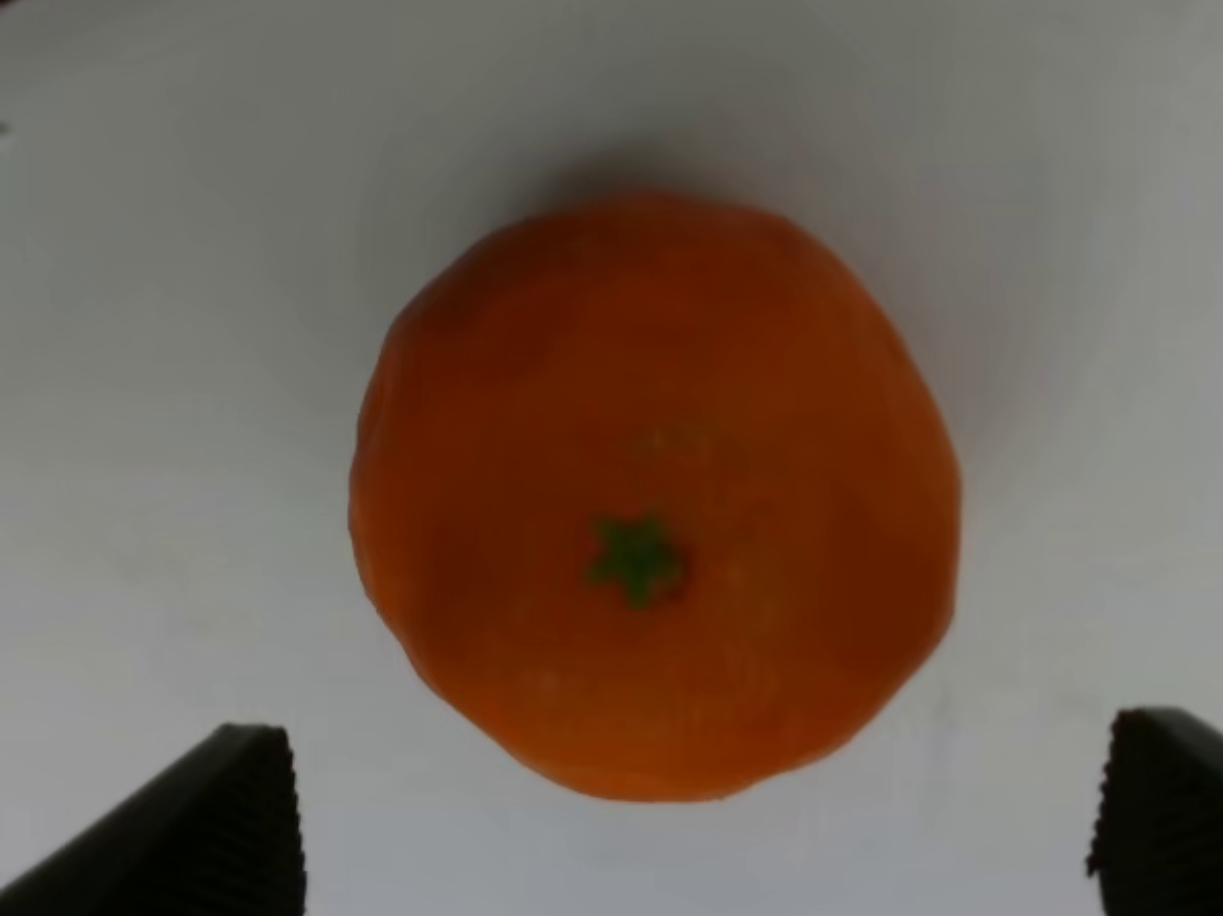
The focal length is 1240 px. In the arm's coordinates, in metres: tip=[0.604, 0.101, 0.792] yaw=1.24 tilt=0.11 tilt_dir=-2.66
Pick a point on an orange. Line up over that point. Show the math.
Orange: pixel (655, 491)
Spot straight below the gripper: (702, 706)
Gap right in the image: about -0.005 m
Gap up in the image: about 0.024 m
Image right, in the arm's axes = (cos(yaw), sin(yaw)) = (cos(1.24), sin(1.24)) = (0.325, 0.946)
Image up, in the arm's axes = (-sin(yaw), cos(yaw)) = (-0.946, 0.325)
Move = gap right * image right + gap up * image up = -0.005 * (0.325, 0.946) + 0.024 * (-0.946, 0.325) = (-0.024, 0.003) m
Goal = tip + move = (0.604, 0.101) + (-0.024, 0.003) = (0.580, 0.104) m
Distance to move = sqrt((-0.024)^2 + 0.003^2) = 0.024 m
Already lined up (within 0.02 m)? 0.024 >= 0.02, so no
